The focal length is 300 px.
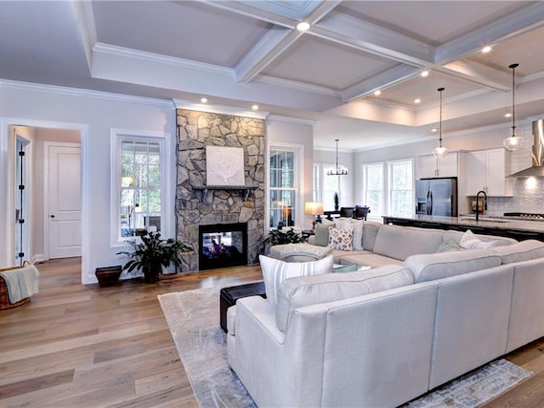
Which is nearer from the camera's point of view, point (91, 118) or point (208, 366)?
point (208, 366)

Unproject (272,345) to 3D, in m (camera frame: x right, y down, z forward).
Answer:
(0.00, 0.74, 1.56)

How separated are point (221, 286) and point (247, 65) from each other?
310 cm

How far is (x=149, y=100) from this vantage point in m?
4.71

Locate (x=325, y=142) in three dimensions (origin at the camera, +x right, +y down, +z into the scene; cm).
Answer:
(155, -178, 883)

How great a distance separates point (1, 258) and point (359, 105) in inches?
249

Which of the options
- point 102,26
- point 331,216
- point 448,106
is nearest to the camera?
point 102,26

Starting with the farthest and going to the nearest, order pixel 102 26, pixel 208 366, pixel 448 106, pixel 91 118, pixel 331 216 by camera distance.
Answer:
1. pixel 331 216
2. pixel 448 106
3. pixel 91 118
4. pixel 102 26
5. pixel 208 366

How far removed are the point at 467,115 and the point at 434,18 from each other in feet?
10.2

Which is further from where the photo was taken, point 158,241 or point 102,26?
point 158,241

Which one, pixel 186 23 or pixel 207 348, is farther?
pixel 186 23

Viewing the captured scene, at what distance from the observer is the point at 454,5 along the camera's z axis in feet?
9.99

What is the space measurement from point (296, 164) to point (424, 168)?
11.8 feet

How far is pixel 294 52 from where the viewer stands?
155 inches

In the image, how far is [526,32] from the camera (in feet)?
10.6

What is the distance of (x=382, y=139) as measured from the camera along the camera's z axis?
8152 mm

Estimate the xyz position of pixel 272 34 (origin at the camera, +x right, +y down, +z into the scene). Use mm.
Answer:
(-5, -1932, 3437)

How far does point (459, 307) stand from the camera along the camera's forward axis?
1.97 m

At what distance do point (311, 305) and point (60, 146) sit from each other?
6.34 m

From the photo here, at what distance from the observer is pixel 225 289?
2853 mm

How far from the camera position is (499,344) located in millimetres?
2294

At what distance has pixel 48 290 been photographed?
394 centimetres

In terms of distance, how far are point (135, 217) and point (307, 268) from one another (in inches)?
152
